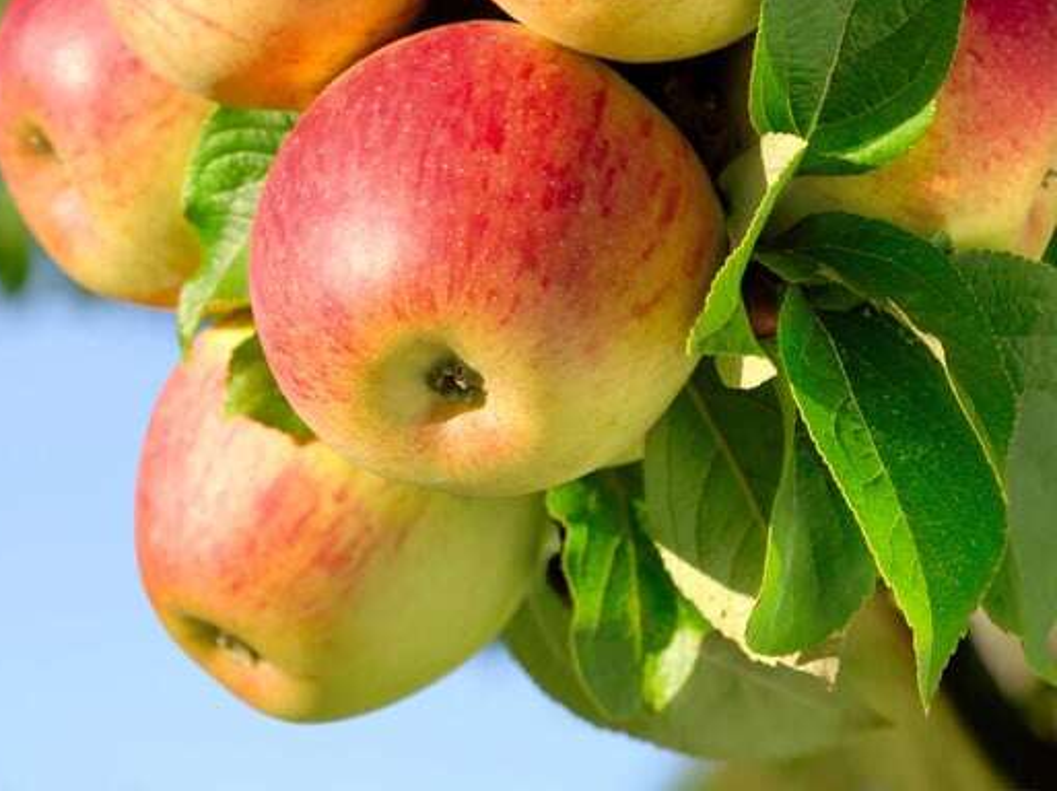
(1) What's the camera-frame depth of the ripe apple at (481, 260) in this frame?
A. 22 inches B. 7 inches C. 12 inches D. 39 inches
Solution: A. 22 inches
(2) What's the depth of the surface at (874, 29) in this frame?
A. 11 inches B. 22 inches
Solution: B. 22 inches
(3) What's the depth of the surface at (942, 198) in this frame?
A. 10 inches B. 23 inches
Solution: B. 23 inches
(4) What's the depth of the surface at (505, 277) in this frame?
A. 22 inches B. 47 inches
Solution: A. 22 inches
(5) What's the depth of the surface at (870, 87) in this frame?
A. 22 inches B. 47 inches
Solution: A. 22 inches
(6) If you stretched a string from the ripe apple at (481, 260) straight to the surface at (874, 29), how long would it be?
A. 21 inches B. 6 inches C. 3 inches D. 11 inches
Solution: C. 3 inches
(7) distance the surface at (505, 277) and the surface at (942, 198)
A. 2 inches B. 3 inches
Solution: B. 3 inches
